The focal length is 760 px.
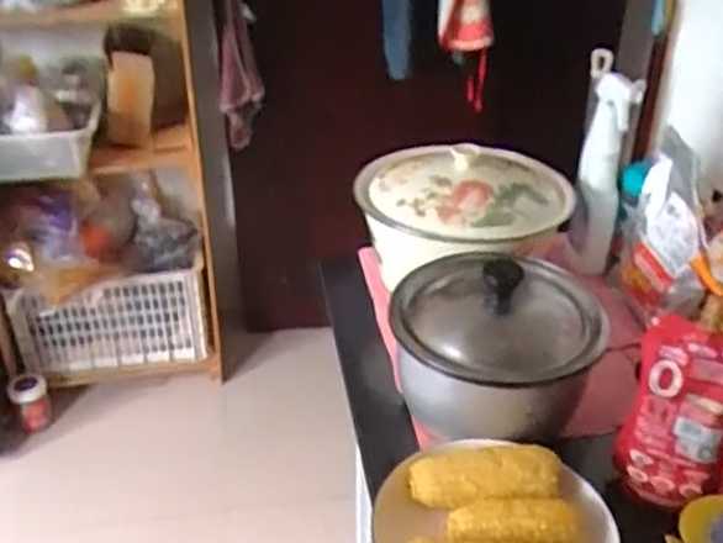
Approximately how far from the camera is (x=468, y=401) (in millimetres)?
685

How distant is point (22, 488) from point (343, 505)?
2.296ft

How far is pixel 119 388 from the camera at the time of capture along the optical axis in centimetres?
182.7

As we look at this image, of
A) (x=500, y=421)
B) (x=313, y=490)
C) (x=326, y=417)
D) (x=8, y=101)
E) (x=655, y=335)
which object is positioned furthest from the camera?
(x=326, y=417)

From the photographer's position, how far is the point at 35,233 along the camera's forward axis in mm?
1611

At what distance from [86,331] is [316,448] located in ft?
1.955

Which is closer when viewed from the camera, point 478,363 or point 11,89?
point 478,363

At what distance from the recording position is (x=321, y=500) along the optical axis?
1.609 metres

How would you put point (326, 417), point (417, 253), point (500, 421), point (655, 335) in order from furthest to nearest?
point (326, 417) → point (417, 253) → point (500, 421) → point (655, 335)

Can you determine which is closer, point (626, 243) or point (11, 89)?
point (626, 243)

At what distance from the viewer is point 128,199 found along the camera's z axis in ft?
5.920

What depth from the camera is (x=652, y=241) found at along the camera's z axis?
0.908 metres

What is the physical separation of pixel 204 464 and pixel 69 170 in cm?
70.7

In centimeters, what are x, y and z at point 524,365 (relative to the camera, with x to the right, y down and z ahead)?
(14.7, 8.5, 68.1)

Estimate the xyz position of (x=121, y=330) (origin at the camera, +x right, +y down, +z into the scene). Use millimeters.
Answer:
(-567, 139, 1794)

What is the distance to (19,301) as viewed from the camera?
164.4 cm

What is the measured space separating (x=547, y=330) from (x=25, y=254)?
4.095 ft

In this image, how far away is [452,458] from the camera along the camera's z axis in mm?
665

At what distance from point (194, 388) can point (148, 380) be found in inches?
4.45

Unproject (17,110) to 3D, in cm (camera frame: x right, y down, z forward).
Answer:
(-61.9, -29.0, 136.7)

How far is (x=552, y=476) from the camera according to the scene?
0.649m

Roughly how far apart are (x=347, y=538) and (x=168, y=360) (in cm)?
63.4
